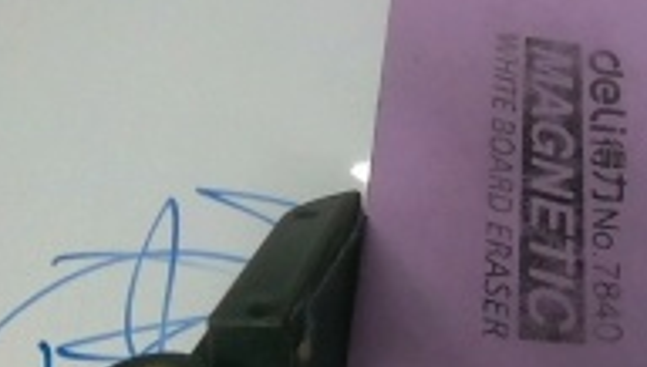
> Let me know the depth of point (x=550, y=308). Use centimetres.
Approx. 7.8 cm.
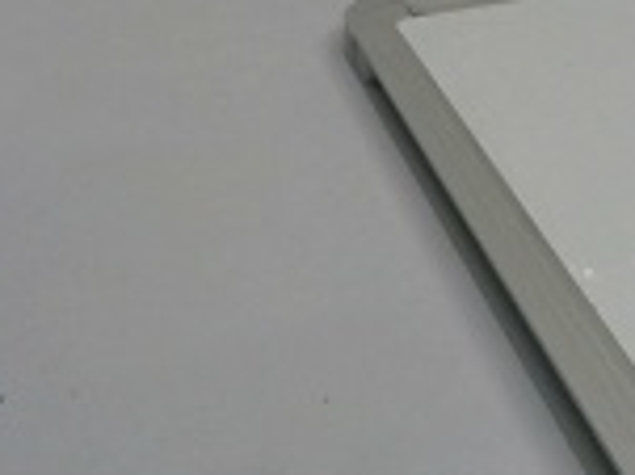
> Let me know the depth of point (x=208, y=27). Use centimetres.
Approx. 34.3 cm.
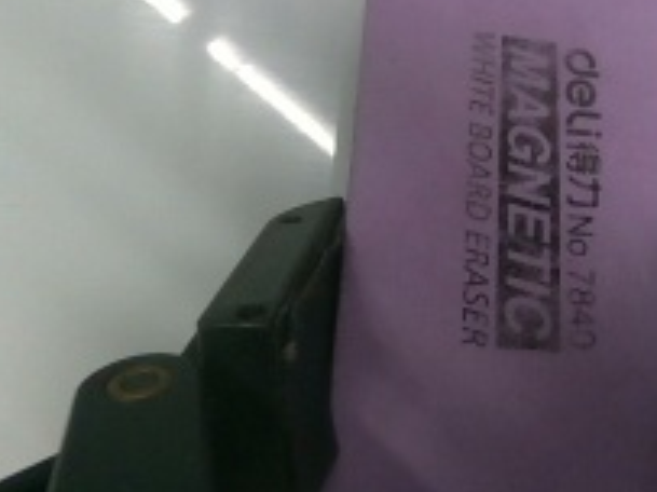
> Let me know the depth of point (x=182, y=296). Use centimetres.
Approx. 11.5 cm.
